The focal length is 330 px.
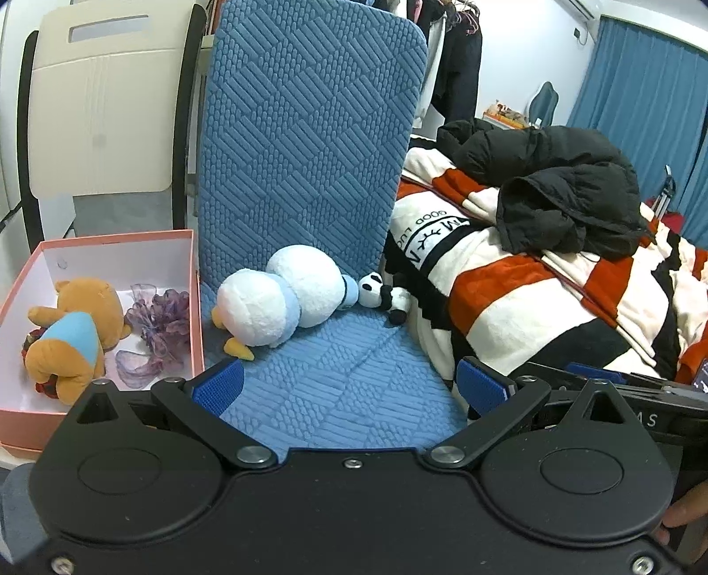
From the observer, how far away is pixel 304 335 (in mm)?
563

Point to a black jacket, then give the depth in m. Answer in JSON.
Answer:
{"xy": [553, 186], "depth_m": 0.623}

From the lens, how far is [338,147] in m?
0.531

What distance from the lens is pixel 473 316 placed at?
0.515 metres

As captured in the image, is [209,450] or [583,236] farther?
[583,236]

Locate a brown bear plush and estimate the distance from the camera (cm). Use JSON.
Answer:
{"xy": [75, 328], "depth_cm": 31.7}

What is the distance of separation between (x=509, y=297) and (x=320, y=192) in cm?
37.6

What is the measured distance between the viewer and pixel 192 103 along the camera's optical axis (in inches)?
16.79

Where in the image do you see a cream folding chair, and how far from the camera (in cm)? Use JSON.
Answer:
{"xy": [101, 110], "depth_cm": 36.5}

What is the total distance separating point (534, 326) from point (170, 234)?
2.047ft

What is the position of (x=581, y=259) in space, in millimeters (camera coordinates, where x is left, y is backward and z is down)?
(-508, -616, -68)

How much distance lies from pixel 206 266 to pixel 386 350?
0.363m

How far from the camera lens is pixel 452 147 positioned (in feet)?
2.755

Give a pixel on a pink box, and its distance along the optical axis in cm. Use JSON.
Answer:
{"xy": [197, 310], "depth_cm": 40.8}

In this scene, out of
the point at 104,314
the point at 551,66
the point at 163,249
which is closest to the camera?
the point at 104,314

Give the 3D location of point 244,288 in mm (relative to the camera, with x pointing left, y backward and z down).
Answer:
(159, -452, -2)

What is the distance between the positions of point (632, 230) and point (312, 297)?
0.779m

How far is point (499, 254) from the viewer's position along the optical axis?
58.4 centimetres

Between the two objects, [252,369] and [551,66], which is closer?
[252,369]

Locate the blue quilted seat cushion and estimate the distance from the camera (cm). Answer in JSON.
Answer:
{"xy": [355, 381], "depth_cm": 51.3}

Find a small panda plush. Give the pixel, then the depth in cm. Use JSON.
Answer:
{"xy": [384, 297], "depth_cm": 63.3}

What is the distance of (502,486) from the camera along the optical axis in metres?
0.050

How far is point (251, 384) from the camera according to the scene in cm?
46.0
